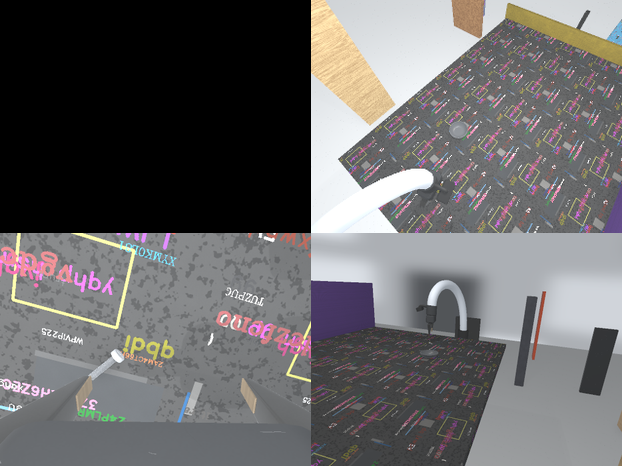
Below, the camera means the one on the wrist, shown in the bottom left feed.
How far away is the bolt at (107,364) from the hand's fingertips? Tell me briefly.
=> Straight-line range from the fingertips to the bolt at (107,364): 7.2 centimeters.
